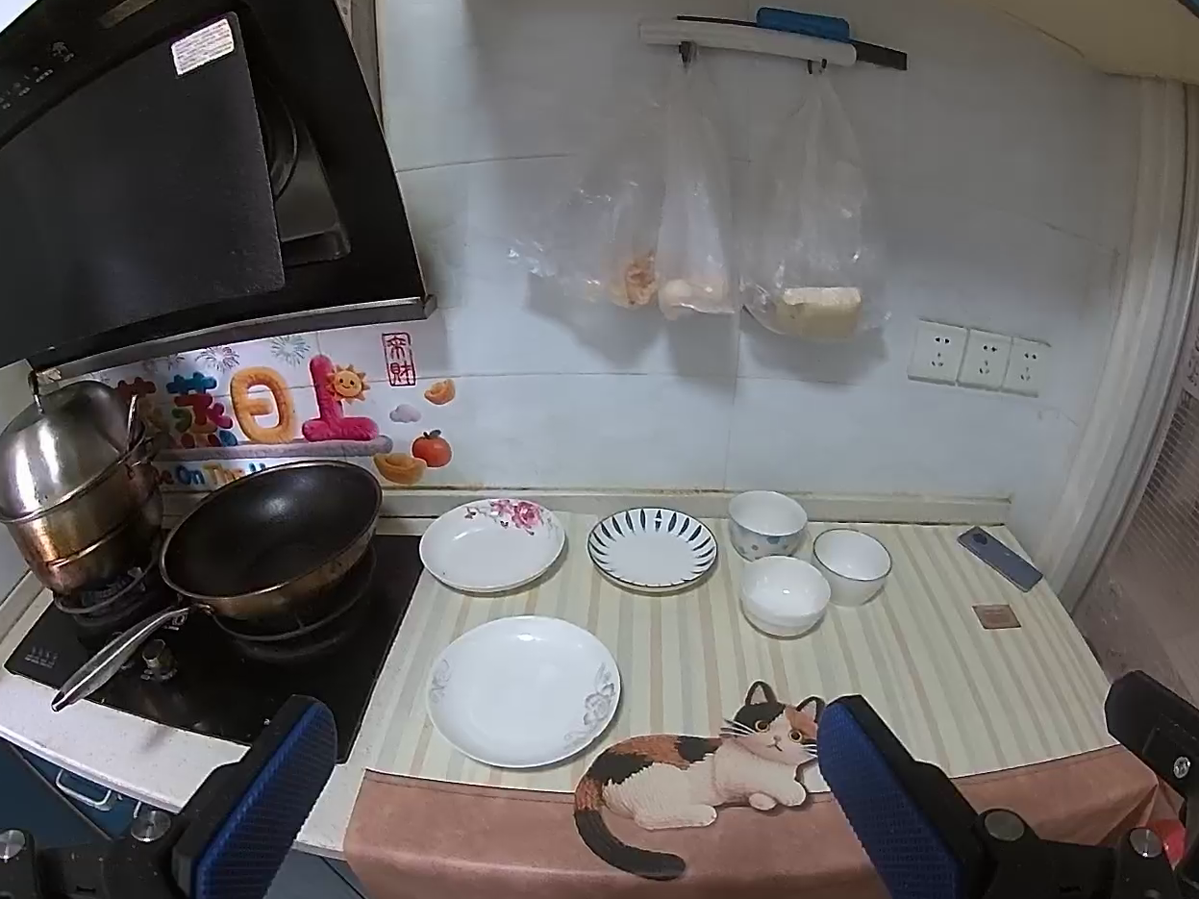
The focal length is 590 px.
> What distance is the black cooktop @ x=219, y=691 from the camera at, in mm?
633 mm.
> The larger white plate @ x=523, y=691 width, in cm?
21.3 cm.
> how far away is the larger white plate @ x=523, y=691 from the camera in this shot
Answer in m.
0.651 m.
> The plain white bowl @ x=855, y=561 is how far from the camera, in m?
0.748 m.
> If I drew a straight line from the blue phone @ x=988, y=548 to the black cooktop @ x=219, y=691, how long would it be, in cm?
116.8 cm.
